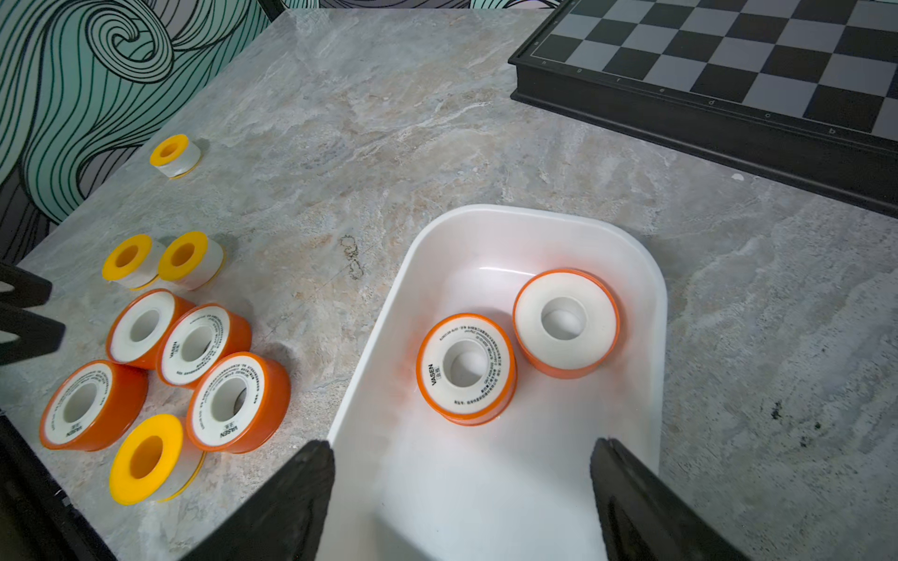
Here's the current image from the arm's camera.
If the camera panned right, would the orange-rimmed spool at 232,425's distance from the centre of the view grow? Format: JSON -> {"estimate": "yes"}
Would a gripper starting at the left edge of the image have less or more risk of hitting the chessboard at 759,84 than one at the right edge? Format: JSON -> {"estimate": "less"}
